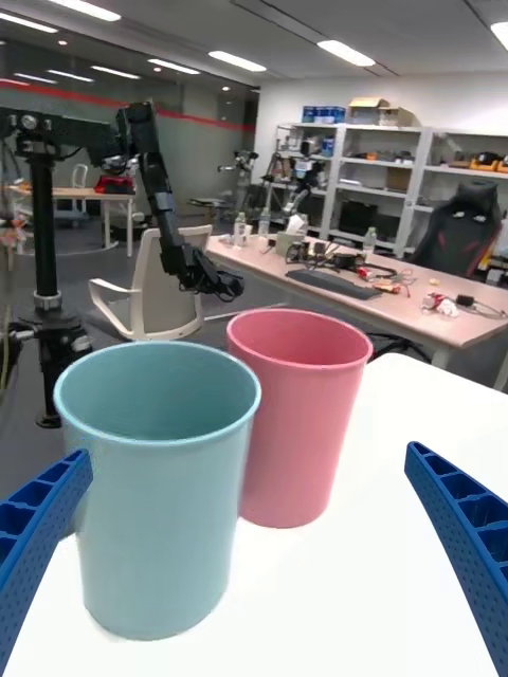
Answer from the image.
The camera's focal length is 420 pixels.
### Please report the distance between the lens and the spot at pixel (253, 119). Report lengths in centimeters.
816.5 cm

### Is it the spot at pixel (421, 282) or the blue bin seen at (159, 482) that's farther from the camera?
the spot at pixel (421, 282)

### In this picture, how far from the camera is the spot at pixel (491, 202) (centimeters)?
270.5 cm

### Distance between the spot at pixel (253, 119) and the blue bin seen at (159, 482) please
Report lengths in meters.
9.061 m

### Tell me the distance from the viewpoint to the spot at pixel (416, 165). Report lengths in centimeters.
638.7 cm

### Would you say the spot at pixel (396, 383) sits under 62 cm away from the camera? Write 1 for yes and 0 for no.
0

